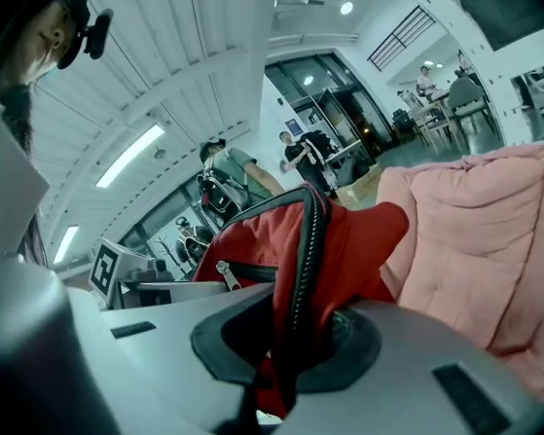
**How far away from the viewer does the surface at x=329, y=262 sit? Give it in centimeters.**
about 8cm

**Can you tell how far the surface at x=334, y=261 is from the camera? Give it in centimeters.**
about 8cm

**If I'm looking through this camera, how far away is the surface at x=326, y=138? Give it in centimeters.**
about 277cm

